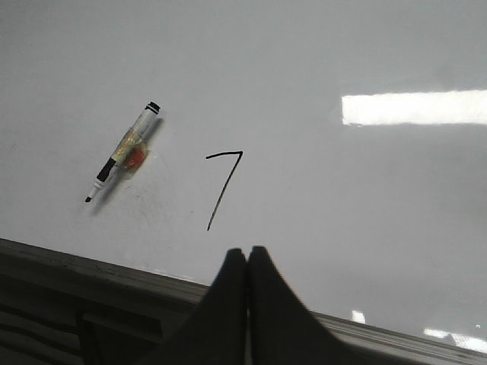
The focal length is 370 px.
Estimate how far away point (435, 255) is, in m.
0.298
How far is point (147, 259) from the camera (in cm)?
39.9
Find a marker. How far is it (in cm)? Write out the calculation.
Position in the image: (132, 137)
Edge pixels: (86, 201), (157, 105)
Size in pixels = √((157 - 86)² + (201 - 105)²) = 119 px
Actual size ≈ 13.7 cm
Distance from the camera = focal length · actual size / size in pixels = 370 · 13.7 / 119 = 42.6 cm
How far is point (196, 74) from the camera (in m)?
0.460
